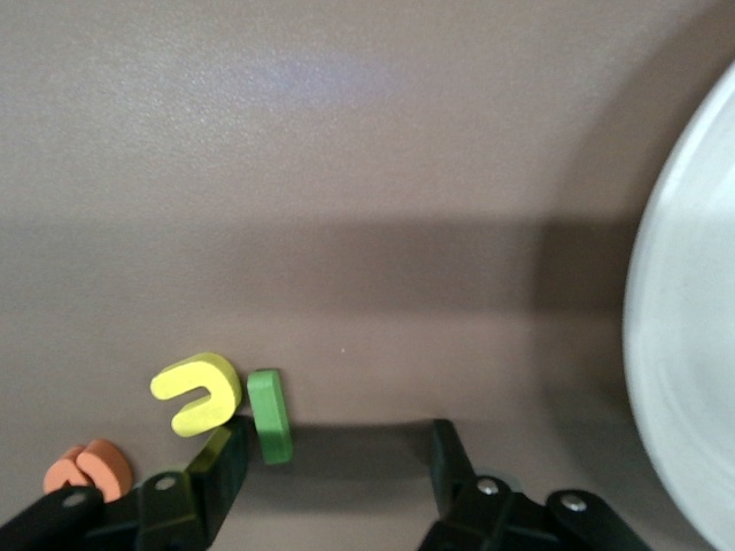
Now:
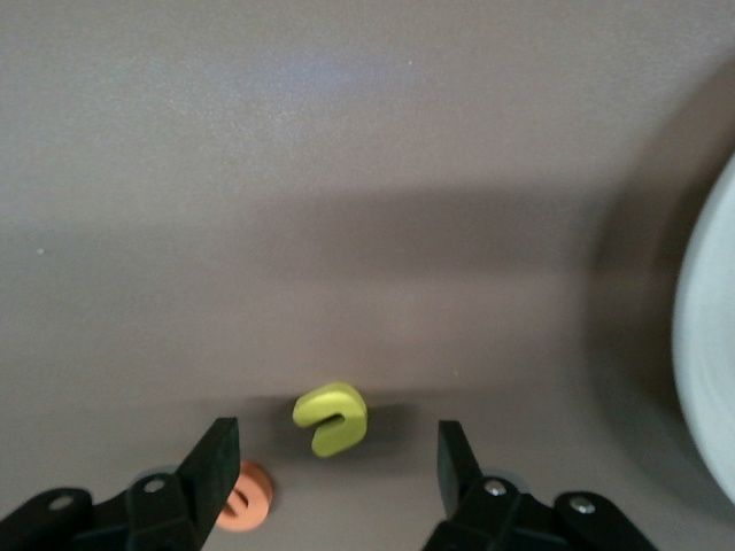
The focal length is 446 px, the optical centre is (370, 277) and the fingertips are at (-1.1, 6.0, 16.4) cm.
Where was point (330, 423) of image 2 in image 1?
[197, 400]
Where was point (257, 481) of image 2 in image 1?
[106, 461]
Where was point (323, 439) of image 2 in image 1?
[185, 416]
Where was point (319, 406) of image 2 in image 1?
[181, 378]
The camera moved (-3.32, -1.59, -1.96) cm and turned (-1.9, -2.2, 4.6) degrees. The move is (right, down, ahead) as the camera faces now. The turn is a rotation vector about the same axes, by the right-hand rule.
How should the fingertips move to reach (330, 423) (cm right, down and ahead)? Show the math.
Same point in image 1: (197, 400)
Lens distortion: small
With the camera's turn undone = (197, 400) rotated by (1.9, 2.2, -4.6) degrees = (227, 395)
Shift in x = 227 − 330 = -103 px
Pixels from centre = 227 − 370 = -143 px
Depth = (focal length × move right − pixels from centre × move ahead) ÷ shift = (446 × (-3.32) − (-143) × (-1.96)) ÷ (-103) = (-1480.72 − 280.28) ÷ (-103) = -1761 ÷ (-103) = 17.1 cm
Right of the camera = (x − centre x) × depth ÷ focal length = (330 − 370) × 17.1 ÷ 446 = -1.5 cm
Down from the camera = (y − centre y) × depth ÷ focal length = (423 − 277) × 17.1 ÷ 446 = 5.6 cm
Offset = (right, down, depth) − fingertips = (-1.5, 5.6, 17.1) − (-1.1, 6.0, 16.4) = (-0.4, -0.4, 0.7) cm
Would closing now pinch that exact spot? maybe
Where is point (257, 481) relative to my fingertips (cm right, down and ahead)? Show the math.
Same point in image 1: (106, 461)
Lens distortion: small
With the camera's turn undone = (106, 461) rotated by (1.9, 2.2, -4.6) degrees = (146, 459)
Shift in x = 146 − 257 = -111 px
Pixels from centre = 146 − 370 = -224 px
Depth = (focal length × move right − pixels from centre × move ahead) ÷ shift = (446 × (-3.32) − (-224) × (-1.96)) ÷ (-111) = (-1480.72 − 439.04) ÷ (-111) = -1919.76 ÷ (-111) = 17.3 cm
Right of the camera = (x − centre x) × depth ÷ focal length = (257 − 370) × 17.3 ÷ 446 = -4.4 cm
Down from the camera = (y − centre y) × depth ÷ focal length = (481 − 277) × 17.3 ÷ 446 = 7.9 cm
Offset = (right, down, depth) − fingertips = (-4.4, 7.9, 17.3) − (-1.1, 6.0, 16.4) = (-3.3, 1.9, 0.9) cm
Would closing now pinch that exact spot? no
